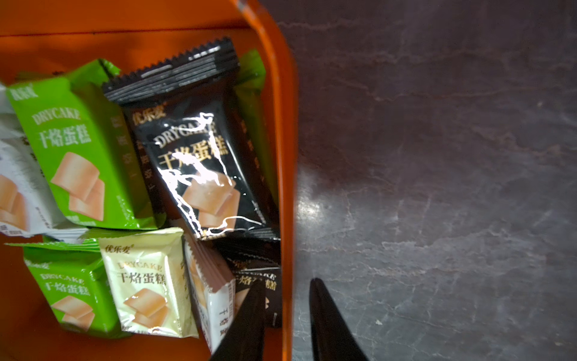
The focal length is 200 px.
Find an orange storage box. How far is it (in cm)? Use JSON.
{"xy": [55, 35], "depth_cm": 10.2}
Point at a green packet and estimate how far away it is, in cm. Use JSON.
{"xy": [73, 124], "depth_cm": 8.6}
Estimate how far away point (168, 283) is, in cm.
12.4
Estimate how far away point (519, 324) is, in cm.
14.6
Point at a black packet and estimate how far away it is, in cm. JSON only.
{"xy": [175, 98], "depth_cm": 7.9}
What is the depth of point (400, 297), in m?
0.149
